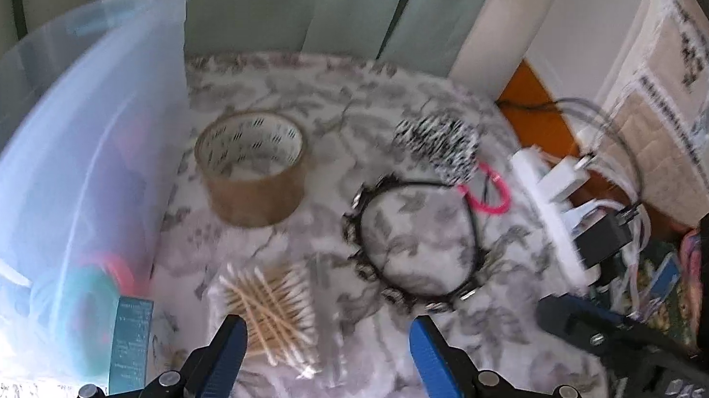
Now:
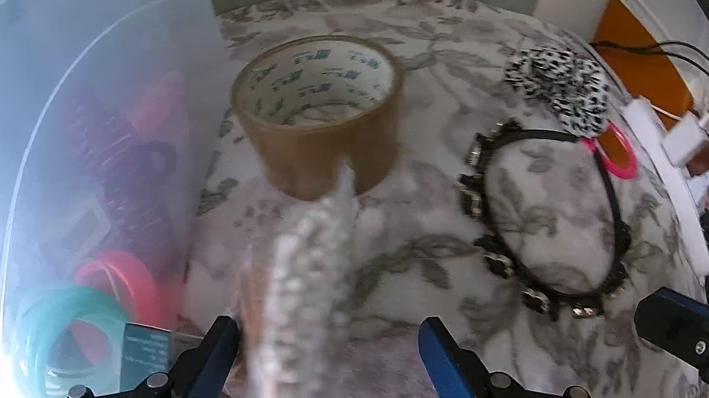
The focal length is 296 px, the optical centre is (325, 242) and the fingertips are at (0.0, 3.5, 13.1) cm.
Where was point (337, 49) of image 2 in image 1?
[268, 120]
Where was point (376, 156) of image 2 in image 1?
[287, 198]
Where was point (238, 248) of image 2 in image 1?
[189, 256]
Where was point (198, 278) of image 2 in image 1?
[160, 275]
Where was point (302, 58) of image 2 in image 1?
[244, 124]
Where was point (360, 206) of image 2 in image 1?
[273, 231]
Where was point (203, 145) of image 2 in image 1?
[167, 180]
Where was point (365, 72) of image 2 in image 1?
[285, 138]
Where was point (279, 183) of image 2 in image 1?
[220, 213]
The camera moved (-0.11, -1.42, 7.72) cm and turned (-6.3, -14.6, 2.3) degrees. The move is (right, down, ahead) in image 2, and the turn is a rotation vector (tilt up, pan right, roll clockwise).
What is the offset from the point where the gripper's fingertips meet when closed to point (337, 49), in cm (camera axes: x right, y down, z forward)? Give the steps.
In image 1: (268, 120)
Lens distortion: too large to triangulate
Depth by eye ≈ 14.5 cm
Right of the camera ≈ 0.7 cm
Down from the camera ≈ -11.3 cm
Offset = (right, down, depth) − fingertips = (0.7, -11.3, 14.5) − (0.0, 3.5, 13.1) = (0.7, -14.8, 1.4) cm
Between the fingers? no
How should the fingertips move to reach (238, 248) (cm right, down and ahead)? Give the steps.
In image 1: (189, 256)
Lens distortion: too large to triangulate
Depth by eye ≈ 15.4 cm
Right of the camera ≈ -4.7 cm
Down from the camera ≈ 0.3 cm
Offset = (right, down, depth) − fingertips = (-4.7, 0.3, 15.4) − (0.0, 3.5, 13.1) = (-4.7, -3.2, 2.3) cm
Between the fingers? no
